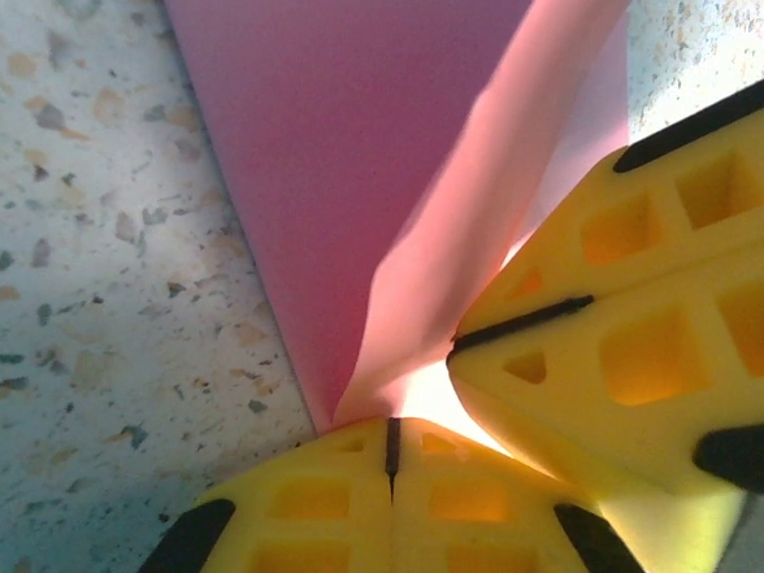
Question: What is the lateral distance, with direction, from the gripper tips to the pink paper at (341,65)? Reply in plain English.
Answer: From here, 0.3 inches to the left.

Question: For the gripper to line up with the pink paper at (341,65), what vertical move in the gripper frame is needed? Reply in plain English.
Answer: You need 2.5 inches up.

Question: Approach-axis distance from fingertips to the pink paper at (341,65), please. Reply in plain English.
Answer: The pink paper at (341,65): 0.4 inches.

